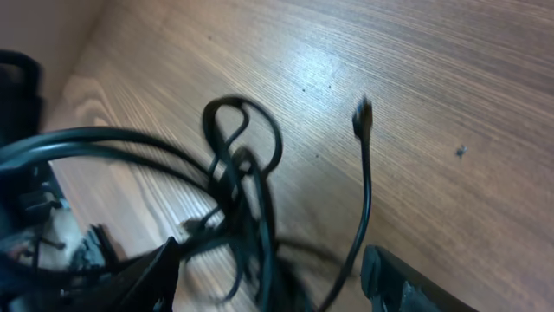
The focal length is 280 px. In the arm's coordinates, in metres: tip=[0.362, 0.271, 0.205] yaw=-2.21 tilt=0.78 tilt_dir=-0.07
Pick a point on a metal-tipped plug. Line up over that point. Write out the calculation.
Metal-tipped plug: at (362, 118)
Going straight down, the gripper lands at: (374, 230)
Error right in the picture ≈ -0.005 m
Error up in the picture ≈ 0.118 m
Picture right, in the arm's axes = (cos(yaw), sin(yaw)) = (cos(-2.21), sin(-2.21)) = (-0.597, -0.803)
Picture up, in the arm's axes = (-sin(yaw), cos(yaw)) = (0.803, -0.597)
Move = error right · picture right + error up · picture up = -0.005 · (-0.597, -0.803) + 0.118 · (0.803, -0.597) = (0.098, -0.066) m
Target = tip + move = (0.362, 0.271) + (0.098, -0.066) = (0.460, 0.205) m
Length of the move = √(0.098² + (-0.066)²) = 0.118 m
Lined up to begin with (within 0.02 m)? 0.118 ≥ 0.02, so no
